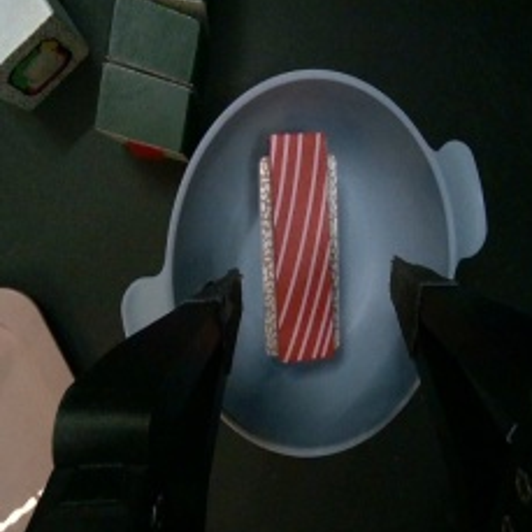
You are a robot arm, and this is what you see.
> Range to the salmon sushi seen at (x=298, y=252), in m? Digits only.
0.178
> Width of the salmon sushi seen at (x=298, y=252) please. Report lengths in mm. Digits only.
37
